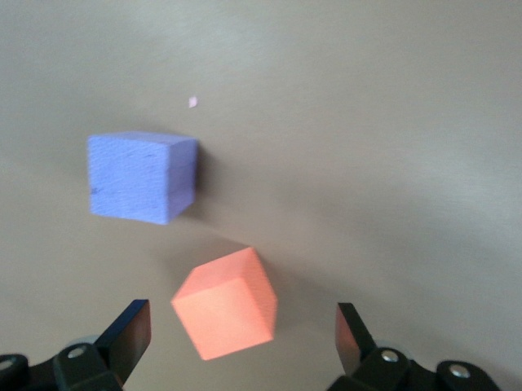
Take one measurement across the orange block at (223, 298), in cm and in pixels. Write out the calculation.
Real size ≈ 8.1 cm
Opposite edges: (209, 262), (242, 348)
Size in pixels = sqrt((242 - 209)^2 + (348 - 262)^2) = 92 px
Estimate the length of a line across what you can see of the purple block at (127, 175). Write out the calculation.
Real size ≈ 8.4 cm
Opposite edges: (89, 173), (194, 180)
Size in pixels = sqrt((194 - 89)^2 + (180 - 173)^2) = 105 px
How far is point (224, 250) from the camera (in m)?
0.299
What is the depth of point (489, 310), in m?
0.285
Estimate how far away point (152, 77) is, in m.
0.268
